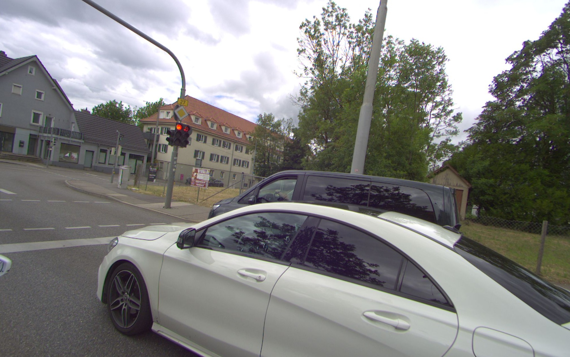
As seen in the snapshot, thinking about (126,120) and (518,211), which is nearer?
(518,211)

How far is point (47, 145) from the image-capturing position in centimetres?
3120

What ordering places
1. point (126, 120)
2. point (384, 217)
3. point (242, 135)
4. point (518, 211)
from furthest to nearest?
1. point (242, 135)
2. point (126, 120)
3. point (518, 211)
4. point (384, 217)

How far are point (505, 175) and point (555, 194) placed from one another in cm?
288

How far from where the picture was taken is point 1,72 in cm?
3197

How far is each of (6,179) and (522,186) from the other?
109 ft

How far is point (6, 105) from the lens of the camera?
3315 centimetres

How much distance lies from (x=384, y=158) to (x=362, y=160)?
1750mm

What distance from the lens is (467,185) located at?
830 inches

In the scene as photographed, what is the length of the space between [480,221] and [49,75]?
1878 inches

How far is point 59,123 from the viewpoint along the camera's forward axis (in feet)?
123

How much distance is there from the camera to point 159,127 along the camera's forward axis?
167 ft

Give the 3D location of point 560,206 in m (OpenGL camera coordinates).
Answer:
(17.65, -1.25, -18.84)

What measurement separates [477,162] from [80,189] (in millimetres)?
24135

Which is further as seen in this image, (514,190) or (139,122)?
(139,122)

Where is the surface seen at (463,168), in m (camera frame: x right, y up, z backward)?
(12.97, 1.27, -21.39)

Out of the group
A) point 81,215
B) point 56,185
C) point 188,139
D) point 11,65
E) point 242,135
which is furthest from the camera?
point 242,135

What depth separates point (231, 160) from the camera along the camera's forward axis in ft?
198

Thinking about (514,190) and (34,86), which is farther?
(34,86)

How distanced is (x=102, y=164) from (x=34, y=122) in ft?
27.8

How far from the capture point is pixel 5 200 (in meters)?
8.72

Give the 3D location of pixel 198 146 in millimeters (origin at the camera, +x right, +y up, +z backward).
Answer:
(-15648, 6900, -52223)

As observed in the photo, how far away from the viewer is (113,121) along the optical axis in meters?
42.4
